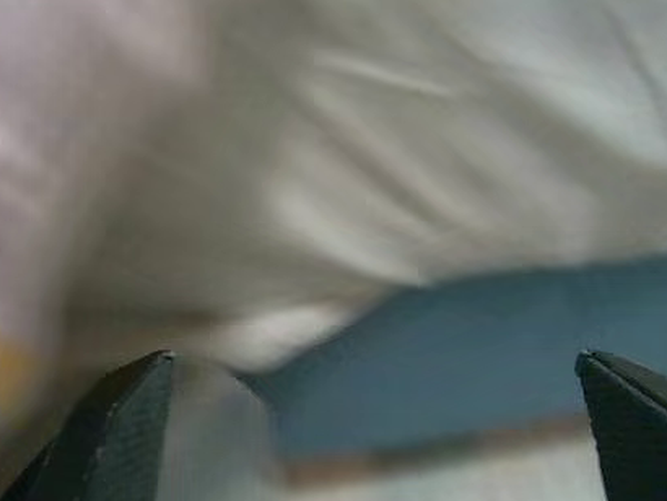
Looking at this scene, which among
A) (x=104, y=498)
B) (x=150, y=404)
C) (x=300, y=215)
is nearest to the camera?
(x=104, y=498)

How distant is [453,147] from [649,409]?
5.94 inches

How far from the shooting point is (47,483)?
72 millimetres

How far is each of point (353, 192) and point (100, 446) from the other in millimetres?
156

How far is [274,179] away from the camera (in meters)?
0.215

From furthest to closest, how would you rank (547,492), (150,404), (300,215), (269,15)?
(547,492) → (300,215) → (269,15) → (150,404)

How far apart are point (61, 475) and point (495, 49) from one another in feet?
0.548

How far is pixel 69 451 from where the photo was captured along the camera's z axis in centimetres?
7.7

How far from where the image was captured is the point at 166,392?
0.349ft

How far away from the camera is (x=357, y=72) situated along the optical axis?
0.194 meters

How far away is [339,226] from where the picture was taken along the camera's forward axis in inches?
9.15

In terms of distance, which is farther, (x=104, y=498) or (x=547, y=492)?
(x=547, y=492)

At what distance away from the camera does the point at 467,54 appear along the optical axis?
0.637 ft

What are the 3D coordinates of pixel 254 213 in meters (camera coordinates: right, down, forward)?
(-0.027, -0.012, 0.223)

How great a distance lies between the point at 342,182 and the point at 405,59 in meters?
0.045

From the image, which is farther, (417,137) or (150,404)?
(417,137)

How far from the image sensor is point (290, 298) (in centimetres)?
26.5

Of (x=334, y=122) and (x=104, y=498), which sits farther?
(x=334, y=122)

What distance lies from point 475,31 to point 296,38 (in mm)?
50

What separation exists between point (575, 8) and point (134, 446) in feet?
0.565

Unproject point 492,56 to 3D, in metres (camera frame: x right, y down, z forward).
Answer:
(0.046, -0.056, 0.197)

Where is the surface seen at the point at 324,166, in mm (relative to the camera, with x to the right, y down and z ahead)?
(-3, -27, 213)

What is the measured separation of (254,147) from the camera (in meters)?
0.205
